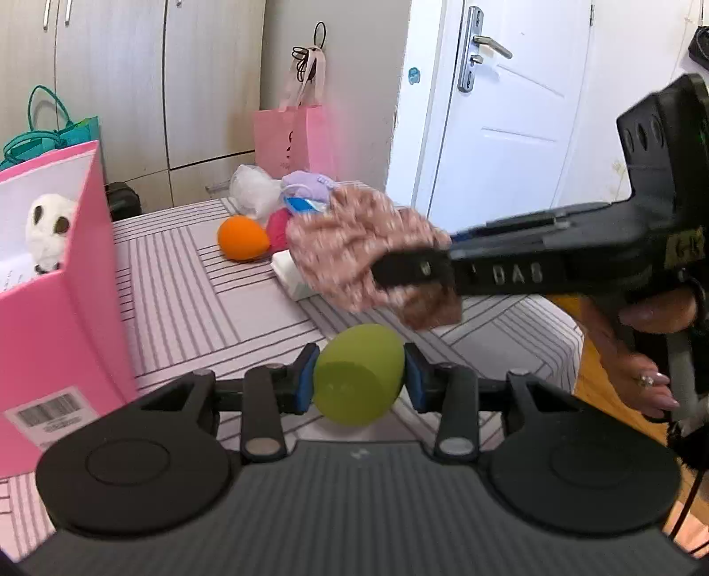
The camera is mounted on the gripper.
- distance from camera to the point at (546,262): 10.6 cm
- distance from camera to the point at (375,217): 19.5 cm
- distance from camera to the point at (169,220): 34.5 cm
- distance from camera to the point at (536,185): 108.8 cm
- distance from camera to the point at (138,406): 6.4 cm
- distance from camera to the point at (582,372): 103.7 cm
